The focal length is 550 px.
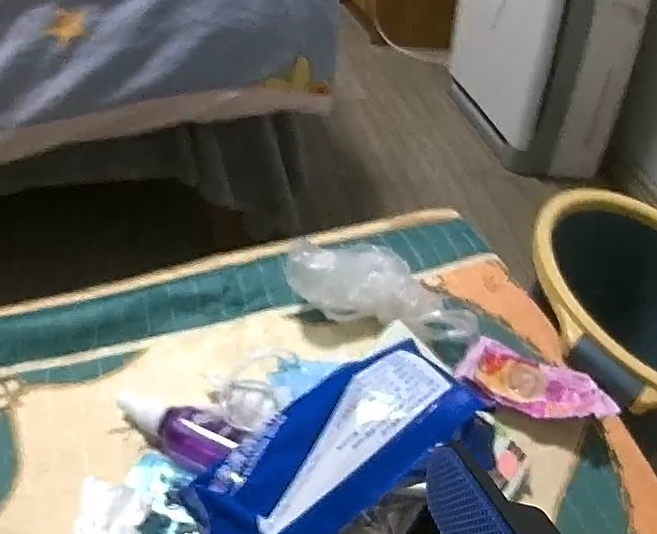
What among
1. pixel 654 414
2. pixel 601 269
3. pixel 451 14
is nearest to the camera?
pixel 654 414

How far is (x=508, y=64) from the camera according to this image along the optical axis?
3.292 ft

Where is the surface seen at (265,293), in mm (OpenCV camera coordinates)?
(-48, 20, 416)

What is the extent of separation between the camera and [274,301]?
0.411 metres

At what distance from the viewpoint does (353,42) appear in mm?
1505

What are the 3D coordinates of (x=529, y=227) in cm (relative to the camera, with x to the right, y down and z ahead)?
(36.1, -7.3, 93.3)

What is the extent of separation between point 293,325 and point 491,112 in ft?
2.888

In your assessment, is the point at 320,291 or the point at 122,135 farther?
the point at 122,135

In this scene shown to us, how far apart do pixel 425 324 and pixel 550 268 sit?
128 mm

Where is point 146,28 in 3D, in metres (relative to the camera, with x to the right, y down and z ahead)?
(-0.166, -0.236, 0.479)

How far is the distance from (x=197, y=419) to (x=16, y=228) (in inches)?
25.57

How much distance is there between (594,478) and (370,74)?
118.2 cm

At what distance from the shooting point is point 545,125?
0.988 m

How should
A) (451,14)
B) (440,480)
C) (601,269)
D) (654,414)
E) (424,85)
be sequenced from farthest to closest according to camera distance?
(451,14) → (424,85) → (601,269) → (654,414) → (440,480)

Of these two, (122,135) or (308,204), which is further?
(308,204)

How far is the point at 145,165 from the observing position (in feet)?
2.025

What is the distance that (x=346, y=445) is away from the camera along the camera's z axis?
0.225m

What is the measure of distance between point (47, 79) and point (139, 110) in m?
0.106

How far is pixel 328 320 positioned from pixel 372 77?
3.442ft

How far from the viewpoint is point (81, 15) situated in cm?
47.4

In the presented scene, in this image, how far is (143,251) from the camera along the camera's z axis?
76.8 centimetres

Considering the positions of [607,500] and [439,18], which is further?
[439,18]

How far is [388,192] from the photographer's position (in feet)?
3.103
